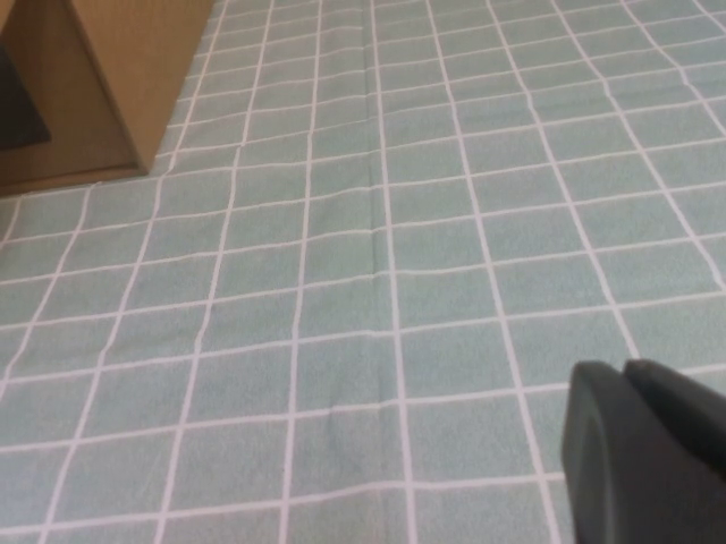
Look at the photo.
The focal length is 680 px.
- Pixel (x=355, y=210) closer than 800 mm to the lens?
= Yes
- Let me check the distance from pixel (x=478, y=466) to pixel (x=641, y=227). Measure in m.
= 0.157
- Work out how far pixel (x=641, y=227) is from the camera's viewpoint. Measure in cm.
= 33.8
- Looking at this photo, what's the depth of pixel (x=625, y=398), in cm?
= 9.6
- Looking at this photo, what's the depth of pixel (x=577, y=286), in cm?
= 31.6
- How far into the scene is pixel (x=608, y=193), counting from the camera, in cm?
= 36.2
